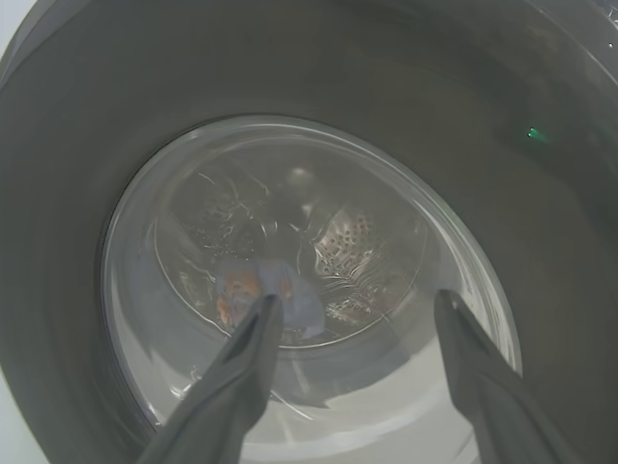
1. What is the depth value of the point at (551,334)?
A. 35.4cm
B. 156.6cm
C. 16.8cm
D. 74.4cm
C. 16.8cm
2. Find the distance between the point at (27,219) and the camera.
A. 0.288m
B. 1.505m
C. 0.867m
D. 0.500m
A. 0.288m
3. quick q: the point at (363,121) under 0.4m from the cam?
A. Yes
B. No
A. Yes
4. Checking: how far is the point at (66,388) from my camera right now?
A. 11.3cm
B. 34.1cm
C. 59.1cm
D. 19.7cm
B. 34.1cm
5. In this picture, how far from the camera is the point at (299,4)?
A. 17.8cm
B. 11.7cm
A. 17.8cm
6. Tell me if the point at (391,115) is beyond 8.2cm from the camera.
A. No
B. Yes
B. Yes
